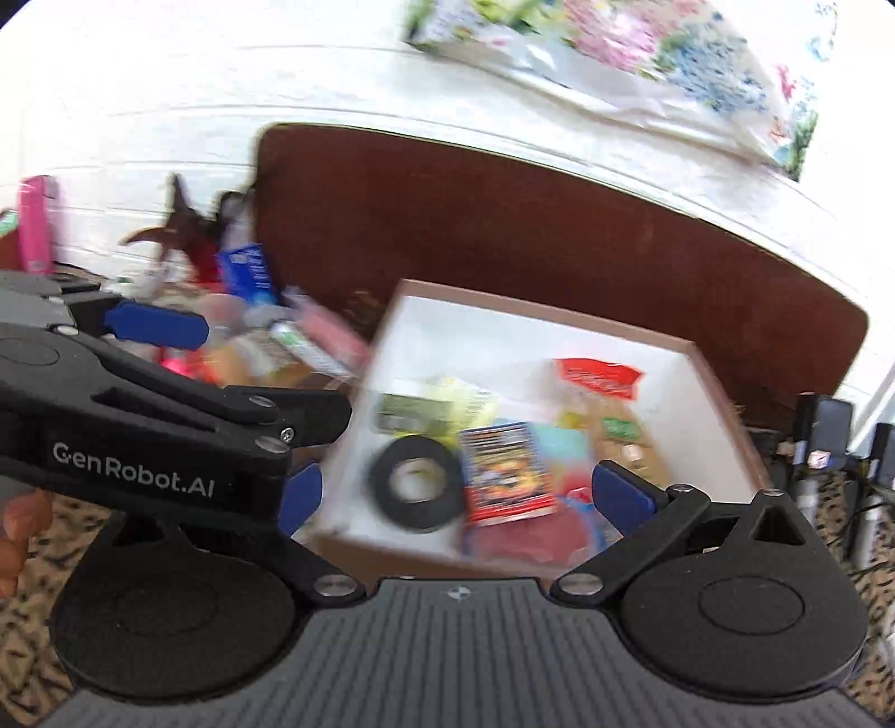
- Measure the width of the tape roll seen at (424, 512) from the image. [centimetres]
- About 7.1 cm.
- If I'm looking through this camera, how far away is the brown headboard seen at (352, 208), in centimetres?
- It's about 41.8 cm away.
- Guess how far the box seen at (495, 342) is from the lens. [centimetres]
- It's roughly 40.1 cm from the lens.
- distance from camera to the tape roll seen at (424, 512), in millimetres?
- Somewhere near 295 mm.
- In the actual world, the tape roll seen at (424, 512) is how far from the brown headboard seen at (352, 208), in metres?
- Around 0.317 m, point to point.
